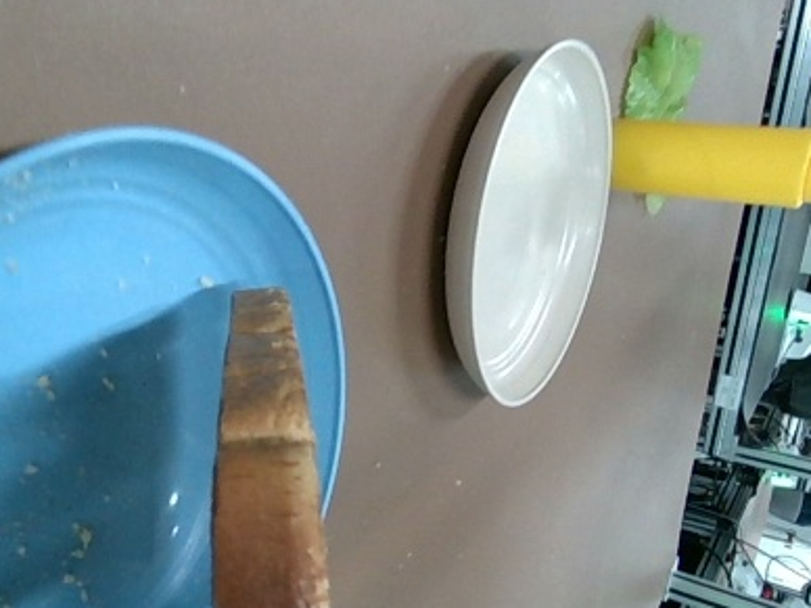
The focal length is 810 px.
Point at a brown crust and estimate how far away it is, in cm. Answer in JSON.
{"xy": [270, 569], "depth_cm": 13.1}
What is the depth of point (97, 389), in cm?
23.1
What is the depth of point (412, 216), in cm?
38.0
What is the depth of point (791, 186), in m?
0.49
